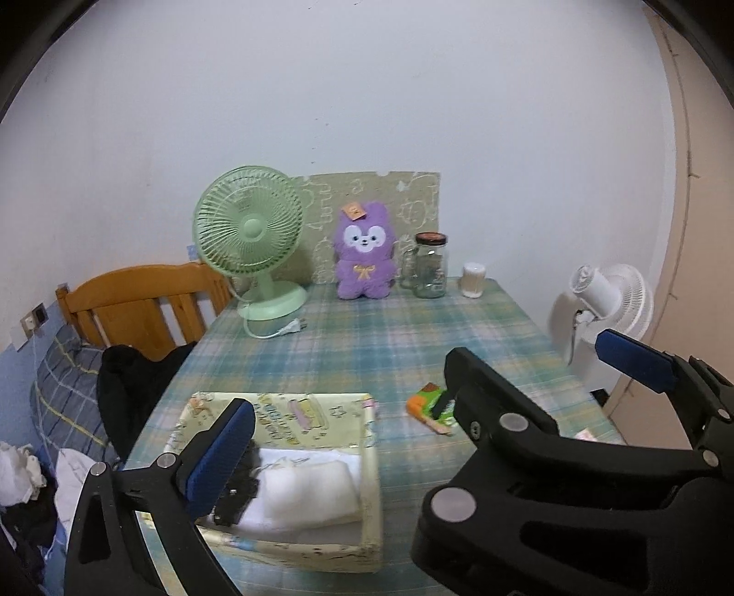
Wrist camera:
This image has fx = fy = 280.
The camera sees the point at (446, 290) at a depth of 63.9 cm.
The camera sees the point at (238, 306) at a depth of 62.1 cm.
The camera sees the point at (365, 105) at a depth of 50.7 cm.
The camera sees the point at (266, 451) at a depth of 28.9 cm.
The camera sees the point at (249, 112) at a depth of 48.9 cm.
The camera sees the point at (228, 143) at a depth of 52.4 cm.
